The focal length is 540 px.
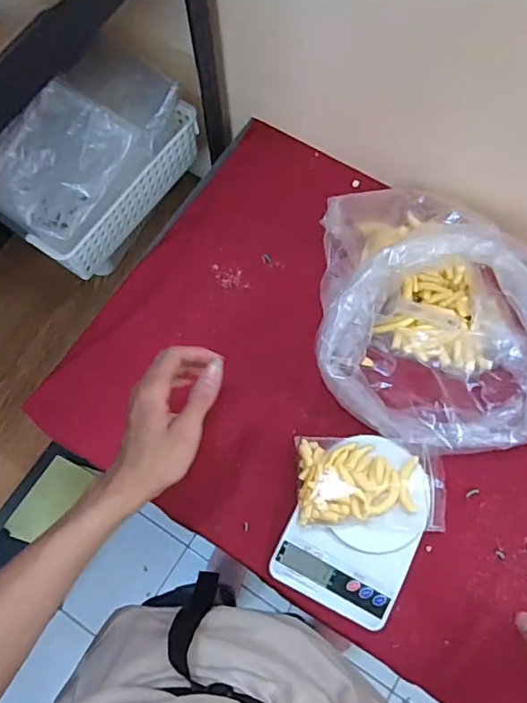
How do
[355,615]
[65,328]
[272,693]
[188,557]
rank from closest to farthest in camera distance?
[272,693], [355,615], [65,328], [188,557]

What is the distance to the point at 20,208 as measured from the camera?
2.339 feet

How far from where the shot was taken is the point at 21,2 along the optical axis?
42.5 centimetres

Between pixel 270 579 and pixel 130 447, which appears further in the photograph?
pixel 270 579

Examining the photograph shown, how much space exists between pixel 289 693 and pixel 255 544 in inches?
6.40

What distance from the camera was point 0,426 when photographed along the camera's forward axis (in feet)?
2.744

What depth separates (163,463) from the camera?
1.489ft

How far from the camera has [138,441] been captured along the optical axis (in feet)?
1.502

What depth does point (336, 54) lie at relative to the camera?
66.3 cm

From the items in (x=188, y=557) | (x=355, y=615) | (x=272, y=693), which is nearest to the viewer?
(x=272, y=693)

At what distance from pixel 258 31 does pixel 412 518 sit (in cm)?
57.7

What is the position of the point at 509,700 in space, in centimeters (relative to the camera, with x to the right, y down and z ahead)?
(24.2, 34.5, 52.7)

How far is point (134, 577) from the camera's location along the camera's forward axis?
4.489 ft

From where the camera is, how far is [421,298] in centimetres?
65.8

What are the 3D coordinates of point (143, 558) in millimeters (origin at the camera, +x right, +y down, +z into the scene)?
(-315, 542, 1384)

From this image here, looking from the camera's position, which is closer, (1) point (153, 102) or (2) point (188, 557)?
(1) point (153, 102)

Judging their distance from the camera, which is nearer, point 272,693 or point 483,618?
point 272,693

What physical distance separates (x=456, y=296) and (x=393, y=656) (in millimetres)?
400

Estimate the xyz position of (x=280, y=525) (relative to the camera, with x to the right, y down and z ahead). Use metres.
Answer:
(0.018, 0.190, 0.581)

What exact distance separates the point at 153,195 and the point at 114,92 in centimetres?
14.1

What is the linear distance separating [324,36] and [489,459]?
526 millimetres

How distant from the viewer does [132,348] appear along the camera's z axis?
0.664 meters

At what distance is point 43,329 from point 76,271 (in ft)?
0.614
